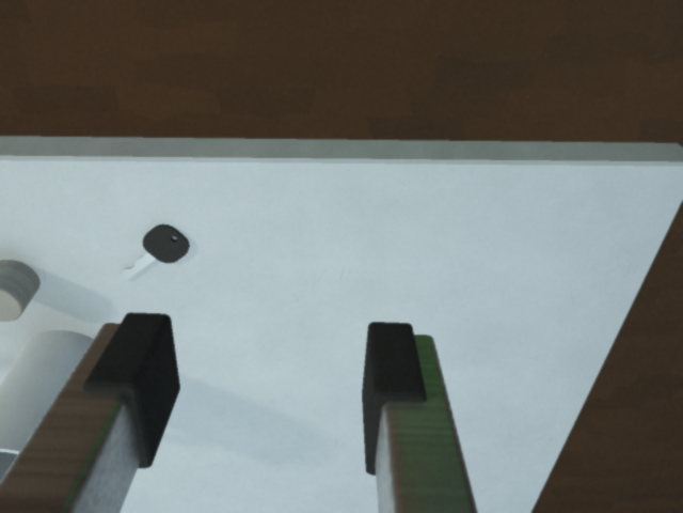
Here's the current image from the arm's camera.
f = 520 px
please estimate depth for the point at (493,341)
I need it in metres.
0.39 metres
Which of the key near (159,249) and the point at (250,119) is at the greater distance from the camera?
the point at (250,119)
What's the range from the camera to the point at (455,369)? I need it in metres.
0.41 metres
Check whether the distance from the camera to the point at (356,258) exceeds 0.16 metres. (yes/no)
yes
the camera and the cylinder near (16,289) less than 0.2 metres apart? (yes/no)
no
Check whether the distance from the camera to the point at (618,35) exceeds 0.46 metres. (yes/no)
yes
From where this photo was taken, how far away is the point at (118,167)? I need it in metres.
0.30 metres
